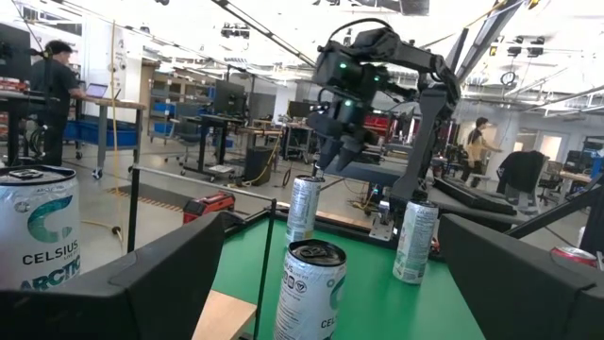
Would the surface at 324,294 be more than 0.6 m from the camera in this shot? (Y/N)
N

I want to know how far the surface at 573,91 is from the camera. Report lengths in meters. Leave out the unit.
4.35

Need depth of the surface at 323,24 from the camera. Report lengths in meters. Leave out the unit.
4.62

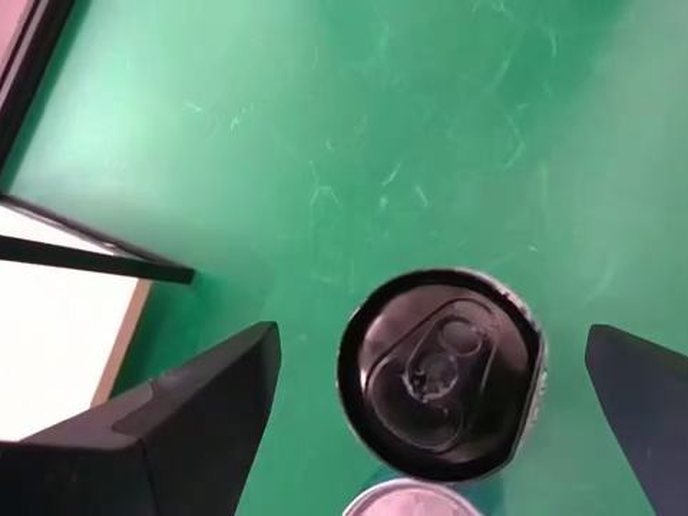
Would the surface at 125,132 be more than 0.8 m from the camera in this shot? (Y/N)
N

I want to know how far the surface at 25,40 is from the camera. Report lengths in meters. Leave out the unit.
0.40

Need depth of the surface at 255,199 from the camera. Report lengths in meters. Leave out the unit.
0.32

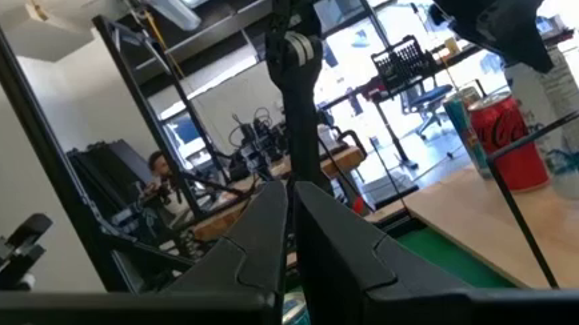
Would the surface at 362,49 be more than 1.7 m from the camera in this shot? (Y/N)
Y

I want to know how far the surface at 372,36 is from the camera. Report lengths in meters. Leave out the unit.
4.12

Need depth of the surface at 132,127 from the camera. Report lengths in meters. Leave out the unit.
3.91

